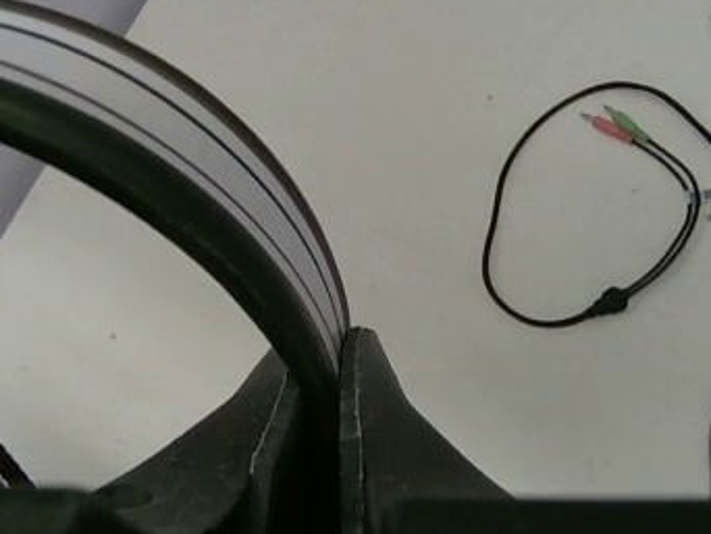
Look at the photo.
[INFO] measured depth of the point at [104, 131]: 3.8 in
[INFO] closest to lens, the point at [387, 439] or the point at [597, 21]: the point at [387, 439]
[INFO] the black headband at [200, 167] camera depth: 4.2 in
